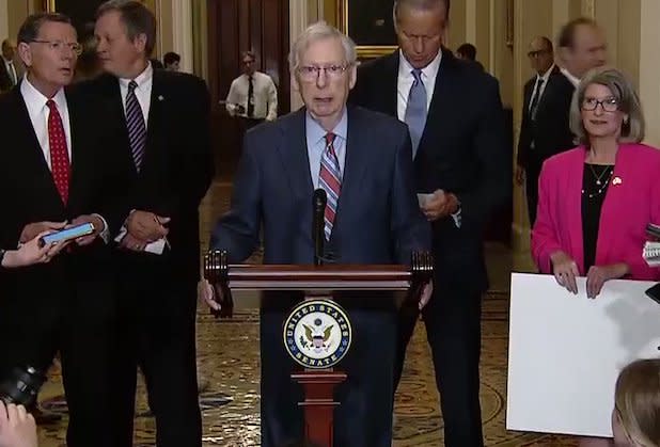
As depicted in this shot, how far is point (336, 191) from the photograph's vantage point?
143 inches

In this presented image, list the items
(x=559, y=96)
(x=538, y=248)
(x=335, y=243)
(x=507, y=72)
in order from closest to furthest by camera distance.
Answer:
1. (x=335, y=243)
2. (x=538, y=248)
3. (x=559, y=96)
4. (x=507, y=72)

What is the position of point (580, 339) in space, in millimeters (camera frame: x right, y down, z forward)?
(794, 369, 3994)

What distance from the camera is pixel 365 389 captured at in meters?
3.57

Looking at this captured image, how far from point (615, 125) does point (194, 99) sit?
5.41ft

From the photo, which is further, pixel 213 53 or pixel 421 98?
pixel 213 53

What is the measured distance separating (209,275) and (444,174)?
4.76ft

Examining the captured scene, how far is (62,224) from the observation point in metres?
4.12

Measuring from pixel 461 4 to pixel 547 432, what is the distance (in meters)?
11.5

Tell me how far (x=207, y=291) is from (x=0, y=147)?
1339 mm

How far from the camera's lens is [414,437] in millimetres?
5648

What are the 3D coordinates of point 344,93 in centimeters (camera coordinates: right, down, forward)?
(4, -37, 361)

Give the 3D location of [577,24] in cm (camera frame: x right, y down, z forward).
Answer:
(128, -103, 653)

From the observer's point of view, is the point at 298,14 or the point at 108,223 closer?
the point at 108,223

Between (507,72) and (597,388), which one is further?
(507,72)

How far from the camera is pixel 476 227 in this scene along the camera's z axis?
4375 mm

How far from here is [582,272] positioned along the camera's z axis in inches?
167

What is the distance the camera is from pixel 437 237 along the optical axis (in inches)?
175

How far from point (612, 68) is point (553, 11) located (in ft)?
19.8

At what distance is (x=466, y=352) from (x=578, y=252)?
21.0 inches

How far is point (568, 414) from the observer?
403cm

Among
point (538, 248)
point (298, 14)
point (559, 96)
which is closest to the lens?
point (538, 248)

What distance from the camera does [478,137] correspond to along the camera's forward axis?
4391 millimetres
